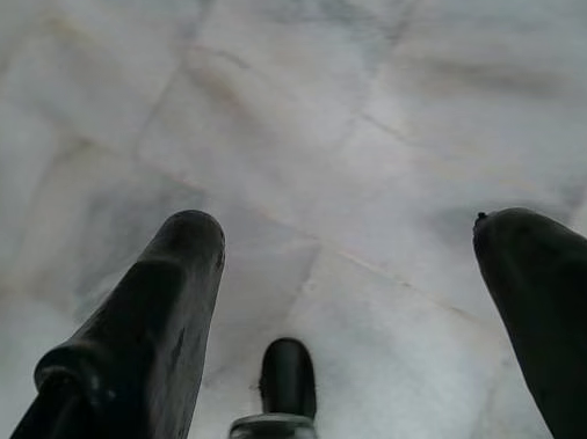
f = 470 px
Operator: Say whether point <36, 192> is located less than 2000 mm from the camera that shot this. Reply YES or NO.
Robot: YES
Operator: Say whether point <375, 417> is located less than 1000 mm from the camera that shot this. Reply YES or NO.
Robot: YES
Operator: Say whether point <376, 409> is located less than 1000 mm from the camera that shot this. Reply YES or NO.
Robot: YES
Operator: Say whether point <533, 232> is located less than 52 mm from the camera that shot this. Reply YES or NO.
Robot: NO
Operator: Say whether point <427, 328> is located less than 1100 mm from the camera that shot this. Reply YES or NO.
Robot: YES
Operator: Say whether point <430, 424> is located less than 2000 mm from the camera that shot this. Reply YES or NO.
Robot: YES
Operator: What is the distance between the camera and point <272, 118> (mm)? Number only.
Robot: 668
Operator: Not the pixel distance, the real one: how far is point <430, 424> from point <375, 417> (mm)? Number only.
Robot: 70
